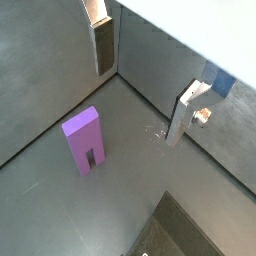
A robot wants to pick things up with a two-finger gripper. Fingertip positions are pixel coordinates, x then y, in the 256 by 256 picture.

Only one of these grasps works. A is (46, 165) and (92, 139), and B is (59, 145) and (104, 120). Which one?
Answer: B

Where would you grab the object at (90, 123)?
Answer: [[64, 153], [106, 126]]

